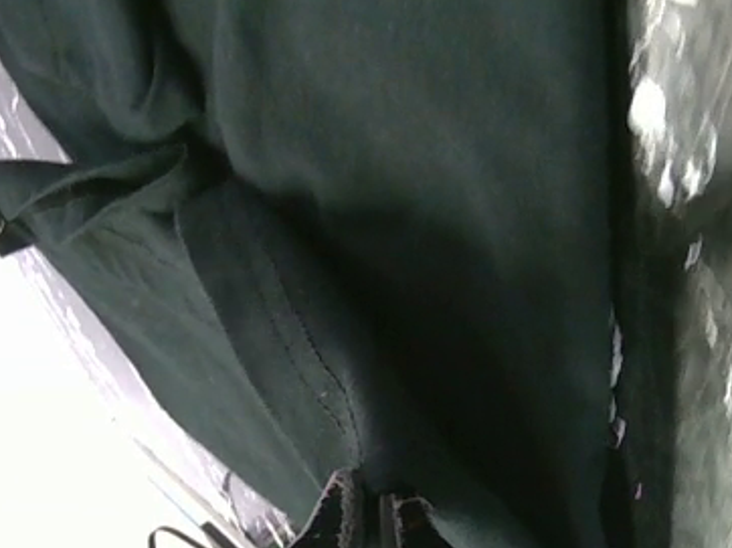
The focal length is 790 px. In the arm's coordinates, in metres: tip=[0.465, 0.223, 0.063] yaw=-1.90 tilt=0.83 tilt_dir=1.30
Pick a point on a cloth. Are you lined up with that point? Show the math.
Cloth: at (322, 98)
Where the gripper would land if it went straight down: (526, 357)
Error right in the image ≈ -0.062 m
Error up in the image ≈ 0.033 m
Image right, in the arm's axes = (cos(yaw), sin(yaw)) = (cos(-1.90), sin(-1.90)) = (-0.323, -0.946)
Image up, in the arm's axes = (-sin(yaw), cos(yaw)) = (0.946, -0.323)
Move = error right × image right + error up × image up = -0.062 × (-0.323, -0.946) + 0.033 × (0.946, -0.323) = (0.051, 0.048) m
Target = tip + move = (0.465, 0.223) + (0.051, 0.048) = (0.516, 0.271) m
Length of the move = √(0.051² + 0.048²) = 0.070 m
Lined up (within 0.02 m)? 0.070 ≥ 0.02, so no
